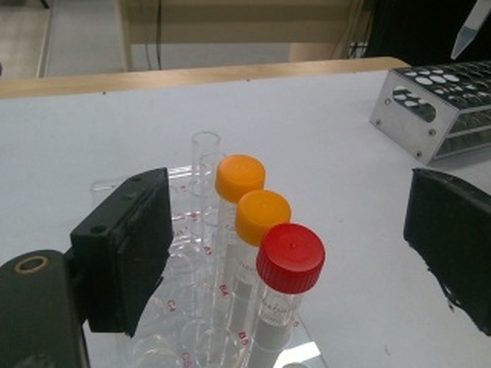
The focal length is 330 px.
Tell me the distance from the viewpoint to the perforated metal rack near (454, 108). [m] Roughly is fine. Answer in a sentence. In camera coordinates, the perforated metal rack near (454, 108) has a depth of 0.34 m.
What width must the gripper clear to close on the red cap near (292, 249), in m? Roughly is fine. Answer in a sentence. Width-wise, the red cap near (292, 249) comes in at 0.02 m.
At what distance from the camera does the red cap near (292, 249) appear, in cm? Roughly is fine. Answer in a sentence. The depth of the red cap near (292, 249) is 10 cm.
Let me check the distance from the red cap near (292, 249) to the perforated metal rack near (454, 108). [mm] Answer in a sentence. The estimated distance from the perforated metal rack near (454, 108) to the red cap near (292, 249) is 317 mm.
